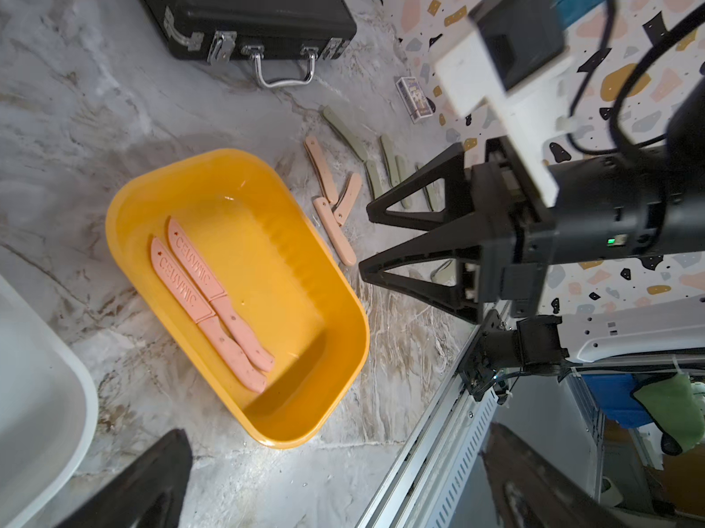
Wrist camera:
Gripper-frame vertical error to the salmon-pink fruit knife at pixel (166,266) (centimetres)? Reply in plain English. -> The gripper's vertical error to the salmon-pink fruit knife at pixel (166,266), expressed in its own frame, is 3.2 cm down.
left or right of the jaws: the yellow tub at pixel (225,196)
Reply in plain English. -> With respect to the fingers, the yellow tub is located on the left.
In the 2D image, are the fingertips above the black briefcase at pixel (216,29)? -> No.
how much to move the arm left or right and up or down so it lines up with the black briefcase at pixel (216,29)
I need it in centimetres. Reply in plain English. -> Aiming the tool tip at the black briefcase without moving forward requires 12.9 cm left and 16.0 cm up.
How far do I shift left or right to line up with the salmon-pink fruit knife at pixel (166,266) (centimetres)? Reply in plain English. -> Centering the tool tip on the salmon-pink fruit knife at pixel (166,266) calls for a sideways translation of 15.7 cm left.
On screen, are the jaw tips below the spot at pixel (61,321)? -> Yes.
